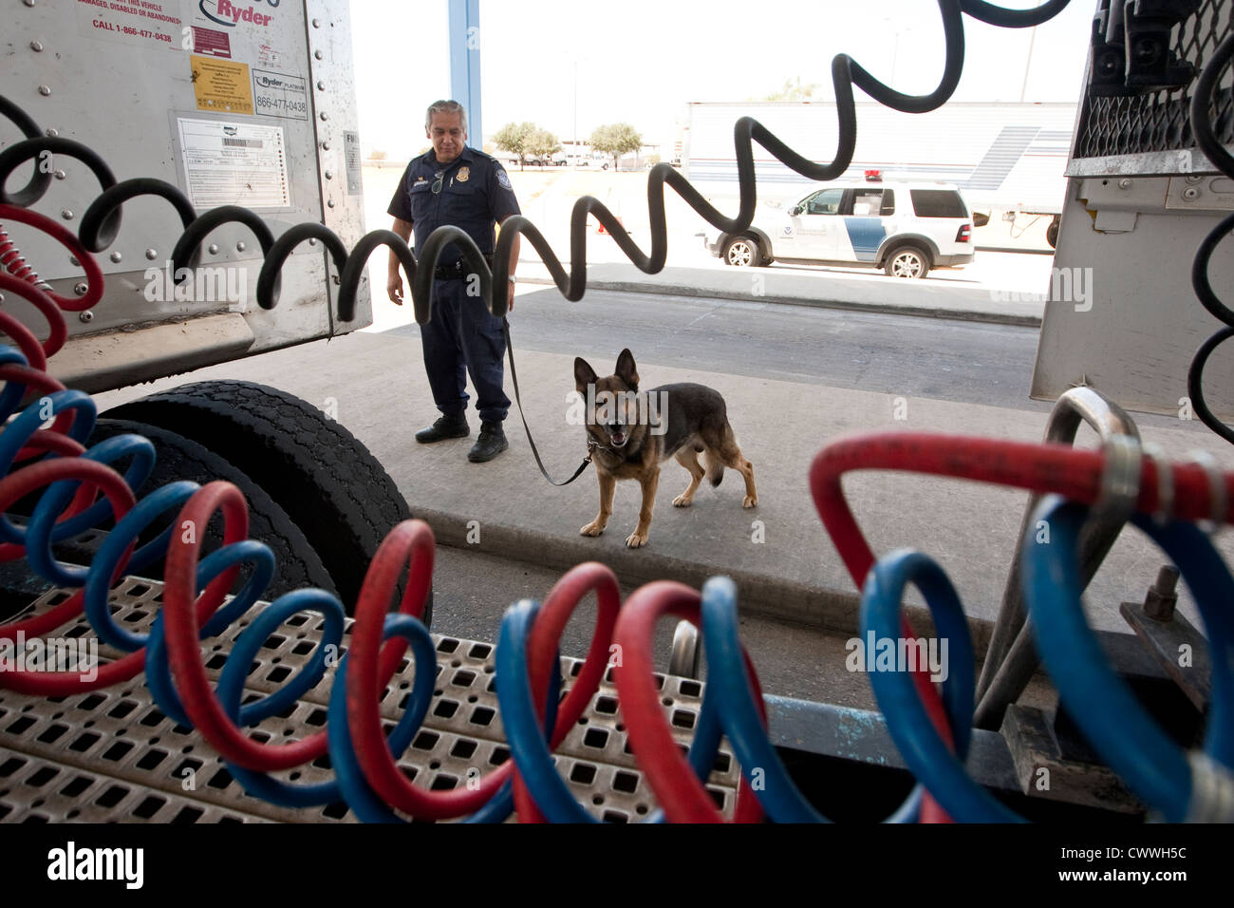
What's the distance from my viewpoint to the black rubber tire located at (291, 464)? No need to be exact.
Around 216 cm.

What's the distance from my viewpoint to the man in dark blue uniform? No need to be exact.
Around 405 cm.

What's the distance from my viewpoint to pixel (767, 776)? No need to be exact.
Around 113 cm.

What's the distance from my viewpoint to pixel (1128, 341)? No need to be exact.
Around 198 cm.

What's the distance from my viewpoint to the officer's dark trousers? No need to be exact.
Around 416 cm.

